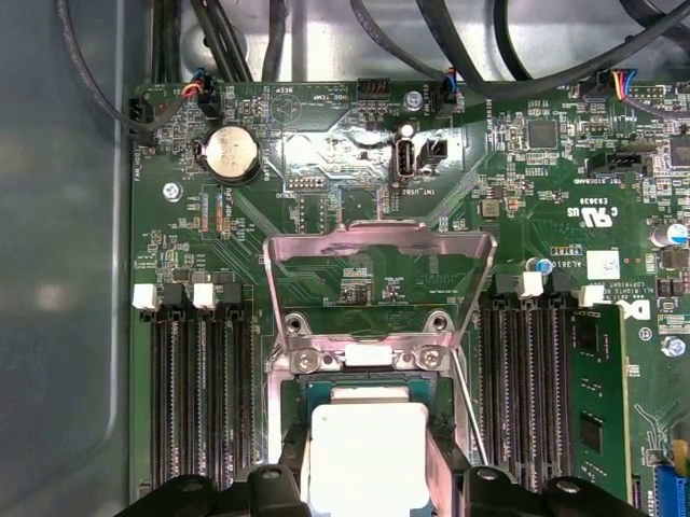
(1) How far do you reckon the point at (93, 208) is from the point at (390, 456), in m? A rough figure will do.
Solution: 0.13
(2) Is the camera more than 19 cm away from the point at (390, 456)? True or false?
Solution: False.
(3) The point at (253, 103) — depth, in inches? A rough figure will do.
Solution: 7
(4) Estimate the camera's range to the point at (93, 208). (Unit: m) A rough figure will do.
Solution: 0.15
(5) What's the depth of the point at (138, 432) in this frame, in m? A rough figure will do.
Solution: 0.16
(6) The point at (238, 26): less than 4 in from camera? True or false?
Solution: False.
